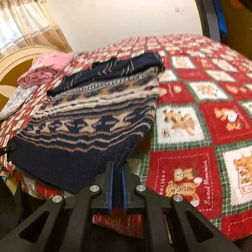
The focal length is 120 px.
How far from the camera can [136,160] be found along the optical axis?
0.168 meters

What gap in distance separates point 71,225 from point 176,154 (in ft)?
0.499

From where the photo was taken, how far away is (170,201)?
0.062 m

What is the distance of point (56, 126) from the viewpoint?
26.6 centimetres

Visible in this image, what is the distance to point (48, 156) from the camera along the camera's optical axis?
20.8 cm

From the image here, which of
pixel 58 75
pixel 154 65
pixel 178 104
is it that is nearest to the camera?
pixel 178 104

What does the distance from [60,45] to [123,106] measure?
1932 millimetres

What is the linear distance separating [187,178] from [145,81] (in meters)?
0.242

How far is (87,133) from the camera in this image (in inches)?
9.00

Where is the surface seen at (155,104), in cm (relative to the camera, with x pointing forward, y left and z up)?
(21.8, -5.6, 4.1)

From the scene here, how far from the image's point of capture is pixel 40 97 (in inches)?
22.88

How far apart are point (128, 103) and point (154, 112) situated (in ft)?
0.230

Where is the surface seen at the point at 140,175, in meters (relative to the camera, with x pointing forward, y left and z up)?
(0.150, -0.020, -0.066)

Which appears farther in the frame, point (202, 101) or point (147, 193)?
point (202, 101)

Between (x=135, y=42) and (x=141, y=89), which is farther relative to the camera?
(x=135, y=42)

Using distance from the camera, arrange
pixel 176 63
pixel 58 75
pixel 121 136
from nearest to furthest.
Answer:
pixel 121 136 → pixel 176 63 → pixel 58 75

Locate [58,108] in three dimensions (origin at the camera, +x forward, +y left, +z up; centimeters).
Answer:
(34.0, 21.3, 5.7)

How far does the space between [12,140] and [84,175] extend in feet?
0.940

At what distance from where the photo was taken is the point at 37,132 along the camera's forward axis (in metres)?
0.283

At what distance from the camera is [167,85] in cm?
27.2

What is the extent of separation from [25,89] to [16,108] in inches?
14.92

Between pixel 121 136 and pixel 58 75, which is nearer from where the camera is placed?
pixel 121 136

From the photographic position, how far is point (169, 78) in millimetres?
296
